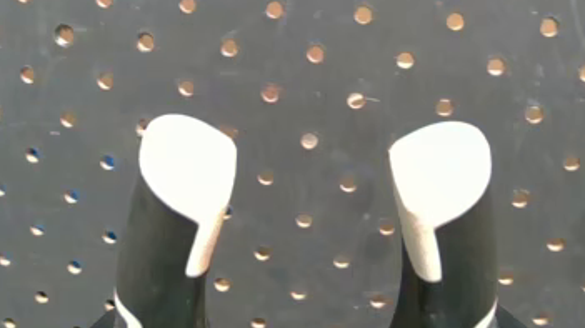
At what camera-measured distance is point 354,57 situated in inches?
6.33

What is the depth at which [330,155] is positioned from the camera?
0.558 feet

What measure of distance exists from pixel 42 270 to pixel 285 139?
0.323ft

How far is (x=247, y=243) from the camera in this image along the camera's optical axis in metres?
0.180

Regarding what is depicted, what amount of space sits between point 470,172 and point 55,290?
167 millimetres

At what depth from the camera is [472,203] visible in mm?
69

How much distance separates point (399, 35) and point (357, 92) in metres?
0.021

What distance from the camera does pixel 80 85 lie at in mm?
170

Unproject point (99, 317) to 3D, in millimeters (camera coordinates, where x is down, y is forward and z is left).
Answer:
(54, 192, 68)

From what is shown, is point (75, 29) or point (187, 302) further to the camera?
point (75, 29)

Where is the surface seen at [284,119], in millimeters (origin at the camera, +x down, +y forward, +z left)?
(-14, 168, 3)

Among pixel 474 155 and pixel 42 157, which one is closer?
pixel 474 155

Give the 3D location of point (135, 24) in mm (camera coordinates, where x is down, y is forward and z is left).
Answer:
(-43, 163, 48)

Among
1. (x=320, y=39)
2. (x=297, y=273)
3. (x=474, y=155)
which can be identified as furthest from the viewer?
(x=297, y=273)

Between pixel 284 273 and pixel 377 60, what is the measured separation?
7.6 centimetres

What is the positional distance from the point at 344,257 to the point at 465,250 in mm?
111

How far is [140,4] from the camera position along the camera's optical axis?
0.161 m

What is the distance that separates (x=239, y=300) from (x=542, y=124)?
0.370 feet

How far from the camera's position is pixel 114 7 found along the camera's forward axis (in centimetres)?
16.2

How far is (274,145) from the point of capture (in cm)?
17.0

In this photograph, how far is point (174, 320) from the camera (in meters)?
0.074

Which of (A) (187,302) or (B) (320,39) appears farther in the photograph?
(B) (320,39)

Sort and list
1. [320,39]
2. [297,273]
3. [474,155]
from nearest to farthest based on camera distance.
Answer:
1. [474,155]
2. [320,39]
3. [297,273]
